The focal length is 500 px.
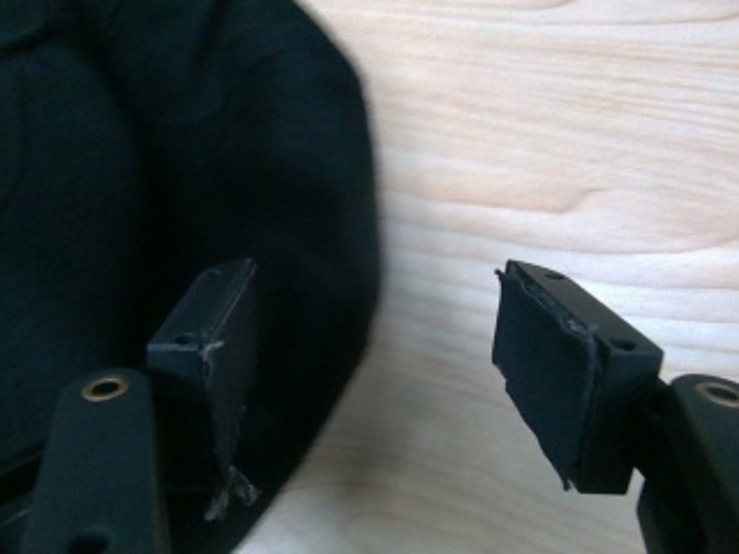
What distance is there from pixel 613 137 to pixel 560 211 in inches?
1.59

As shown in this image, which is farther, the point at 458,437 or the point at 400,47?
the point at 400,47

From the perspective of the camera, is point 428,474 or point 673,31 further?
point 673,31

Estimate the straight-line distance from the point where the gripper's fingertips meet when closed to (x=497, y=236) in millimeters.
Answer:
96

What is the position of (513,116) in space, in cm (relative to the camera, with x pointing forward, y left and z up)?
(21.1, -5.9, 6.6)

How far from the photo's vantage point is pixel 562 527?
6.40 inches

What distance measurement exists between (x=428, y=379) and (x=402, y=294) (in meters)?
0.03

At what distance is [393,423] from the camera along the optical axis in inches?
6.82

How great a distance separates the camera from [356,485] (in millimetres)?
167

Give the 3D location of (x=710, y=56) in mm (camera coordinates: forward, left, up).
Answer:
(219, -140, 91)

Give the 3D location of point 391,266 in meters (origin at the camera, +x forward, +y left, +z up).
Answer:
(0.189, -0.008, 0.004)

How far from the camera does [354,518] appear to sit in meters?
0.16

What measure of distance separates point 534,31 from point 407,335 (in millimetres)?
149

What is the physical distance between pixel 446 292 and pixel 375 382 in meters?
0.04

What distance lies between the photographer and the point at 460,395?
6.89 inches

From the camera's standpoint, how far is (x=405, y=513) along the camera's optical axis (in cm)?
16.4

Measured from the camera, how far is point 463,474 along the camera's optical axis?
168 mm

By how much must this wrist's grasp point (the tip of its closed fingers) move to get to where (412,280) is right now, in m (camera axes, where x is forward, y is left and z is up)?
(0.074, -0.016, 0.005)

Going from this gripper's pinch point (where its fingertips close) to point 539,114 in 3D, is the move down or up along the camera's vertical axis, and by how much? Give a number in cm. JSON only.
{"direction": "up", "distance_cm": 7.3}

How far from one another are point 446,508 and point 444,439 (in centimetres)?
2.1

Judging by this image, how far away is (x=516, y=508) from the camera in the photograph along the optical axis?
0.16 m

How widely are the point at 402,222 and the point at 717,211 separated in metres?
0.11

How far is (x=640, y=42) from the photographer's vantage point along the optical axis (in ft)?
0.73
